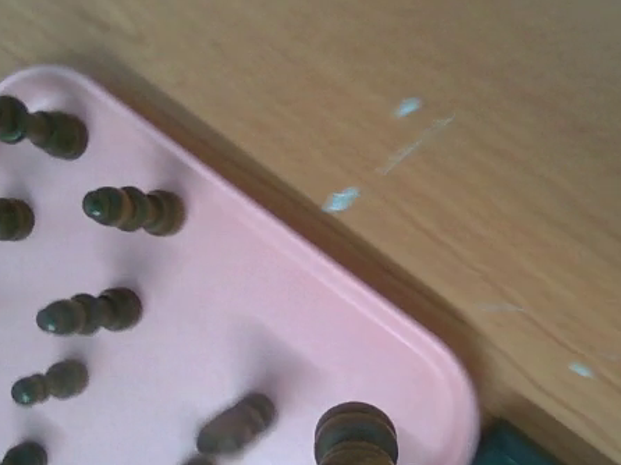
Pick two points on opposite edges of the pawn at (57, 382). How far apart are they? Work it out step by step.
Real span ≈ 2.8 cm
Edge pixels: (15, 401), (87, 370)
Span in pixels = √((87 − 15)² + (401 − 370)²) = 78 px
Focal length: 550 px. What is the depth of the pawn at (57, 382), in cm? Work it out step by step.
Distance from the camera = focal length × real span ÷ span in pixels = 550 × 2.8 ÷ 78 = 19.7 cm
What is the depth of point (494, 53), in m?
0.18
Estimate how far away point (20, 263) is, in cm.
22.0
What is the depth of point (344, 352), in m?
0.20
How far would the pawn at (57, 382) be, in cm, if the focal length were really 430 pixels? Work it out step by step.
Distance from the camera = focal length × real span ÷ span in pixels = 430 × 2.8 ÷ 78 = 15.4 cm
